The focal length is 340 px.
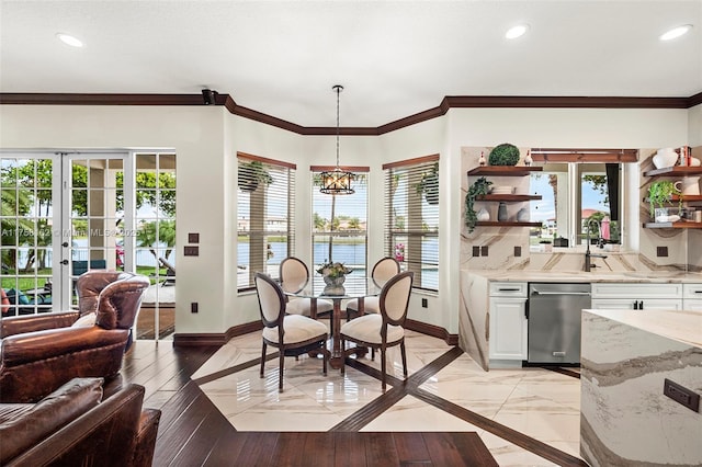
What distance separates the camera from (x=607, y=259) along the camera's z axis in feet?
12.9

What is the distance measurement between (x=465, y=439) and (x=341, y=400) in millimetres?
946

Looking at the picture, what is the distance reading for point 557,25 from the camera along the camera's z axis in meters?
2.57

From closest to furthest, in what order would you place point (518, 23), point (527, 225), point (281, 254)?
point (518, 23) → point (527, 225) → point (281, 254)

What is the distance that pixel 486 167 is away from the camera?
12.2ft

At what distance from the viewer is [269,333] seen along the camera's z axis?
3.01 metres

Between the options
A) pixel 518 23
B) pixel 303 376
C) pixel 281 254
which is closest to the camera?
pixel 518 23

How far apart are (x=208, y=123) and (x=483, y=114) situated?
3185mm

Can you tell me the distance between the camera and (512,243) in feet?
13.1

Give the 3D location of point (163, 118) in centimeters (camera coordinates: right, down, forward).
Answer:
(-217, -133, 396)

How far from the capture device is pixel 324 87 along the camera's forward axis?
3.67 meters

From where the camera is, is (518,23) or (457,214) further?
(457,214)

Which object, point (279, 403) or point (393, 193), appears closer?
point (279, 403)

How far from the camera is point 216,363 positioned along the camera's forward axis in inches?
135

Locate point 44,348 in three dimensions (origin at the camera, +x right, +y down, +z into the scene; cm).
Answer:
(-231, 86, 257)

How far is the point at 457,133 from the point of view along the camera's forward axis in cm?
396

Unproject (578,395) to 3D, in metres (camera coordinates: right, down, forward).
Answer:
(1.86, 1.32, 2.78)

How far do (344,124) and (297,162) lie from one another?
871 mm

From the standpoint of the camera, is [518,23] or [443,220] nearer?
[518,23]

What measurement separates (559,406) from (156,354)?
3.83m

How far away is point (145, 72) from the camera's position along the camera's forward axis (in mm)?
3377

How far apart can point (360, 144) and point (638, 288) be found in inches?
143

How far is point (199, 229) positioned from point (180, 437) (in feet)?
7.64
